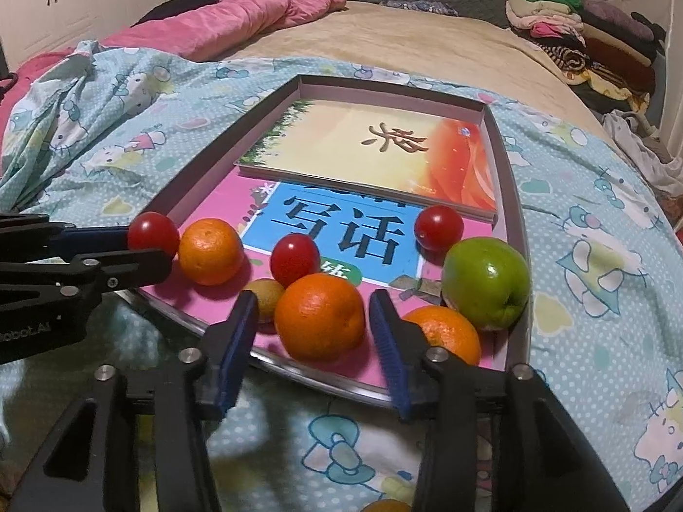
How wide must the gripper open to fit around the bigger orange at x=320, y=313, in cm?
Just about 3.6 cm.
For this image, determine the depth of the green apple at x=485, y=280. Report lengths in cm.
Around 11.1 cm.
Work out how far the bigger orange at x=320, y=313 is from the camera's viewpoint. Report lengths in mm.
Approximately 106 mm.
